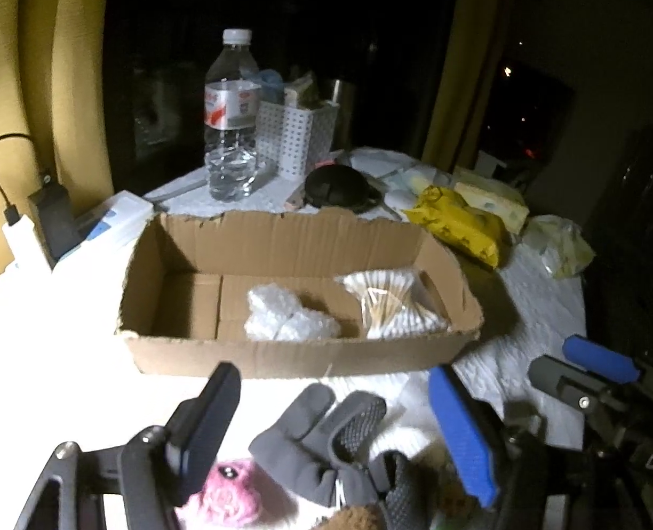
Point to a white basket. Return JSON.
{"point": [300, 134]}
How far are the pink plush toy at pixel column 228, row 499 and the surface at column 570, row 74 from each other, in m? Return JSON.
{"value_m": 2.250}
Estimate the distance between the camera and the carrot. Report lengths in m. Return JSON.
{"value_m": null}
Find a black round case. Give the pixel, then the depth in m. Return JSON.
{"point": [337, 187], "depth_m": 0.409}
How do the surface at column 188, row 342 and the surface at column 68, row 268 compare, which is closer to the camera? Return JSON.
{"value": "surface at column 188, row 342"}
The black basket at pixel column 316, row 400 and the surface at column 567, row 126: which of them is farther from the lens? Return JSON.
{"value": null}
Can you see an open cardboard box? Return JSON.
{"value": true}
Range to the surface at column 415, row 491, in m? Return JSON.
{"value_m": 0.152}
